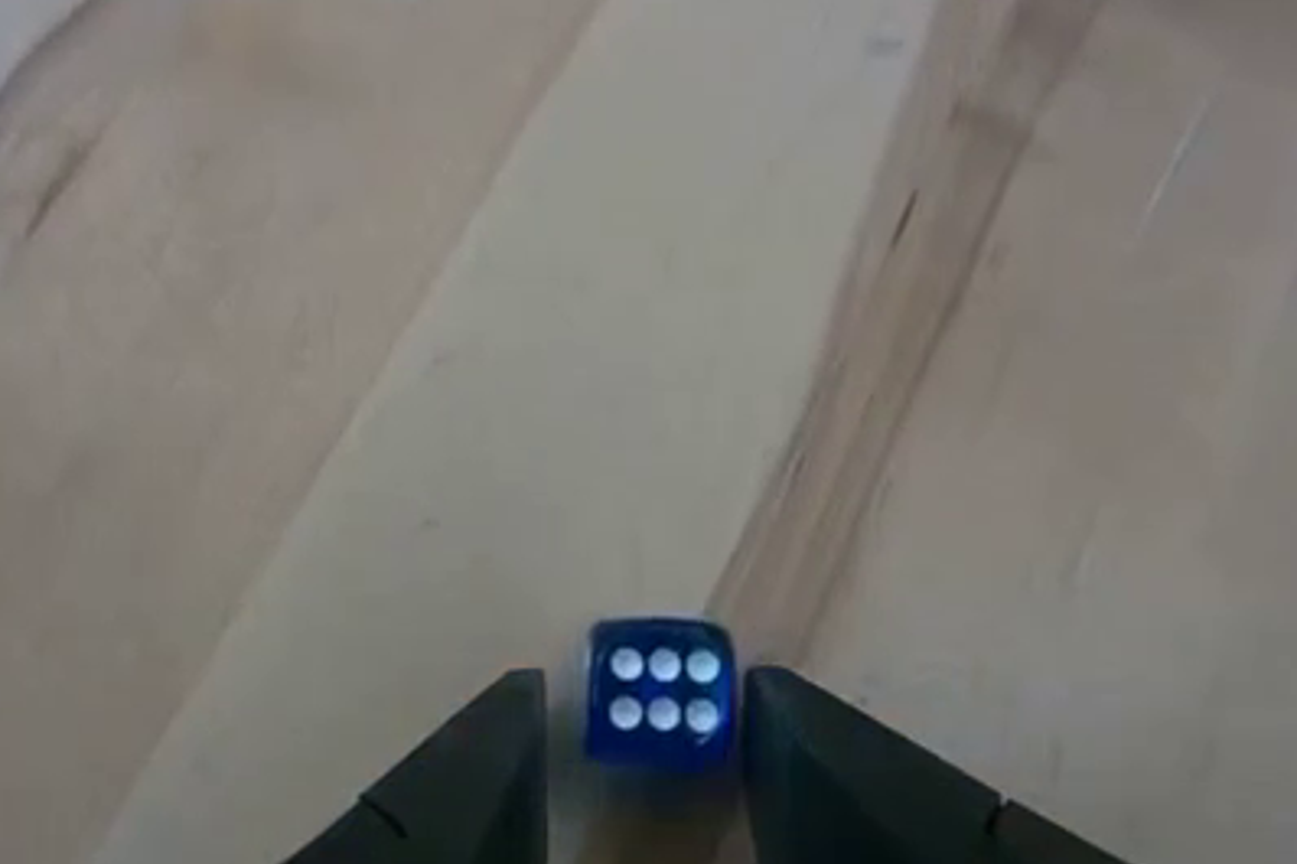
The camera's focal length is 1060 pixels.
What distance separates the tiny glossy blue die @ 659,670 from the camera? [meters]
About 0.102 m.

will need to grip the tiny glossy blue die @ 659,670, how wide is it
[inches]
About 0.6 in, judging by the image.

